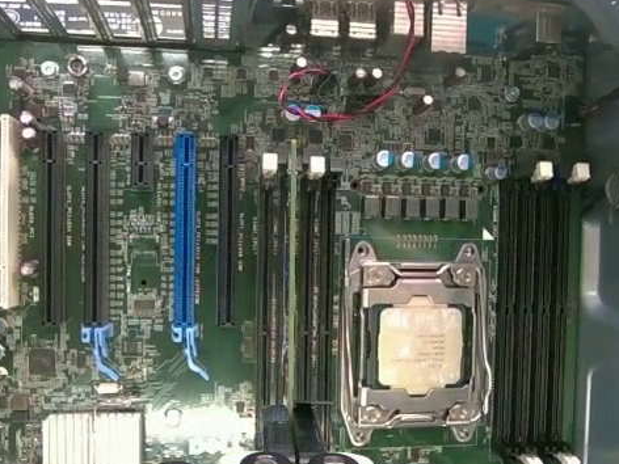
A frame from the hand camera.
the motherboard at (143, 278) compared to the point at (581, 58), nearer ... the motherboard at (143, 278)
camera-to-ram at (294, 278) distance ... 10 inches
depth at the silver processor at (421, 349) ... 10 inches
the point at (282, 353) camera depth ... 10 inches
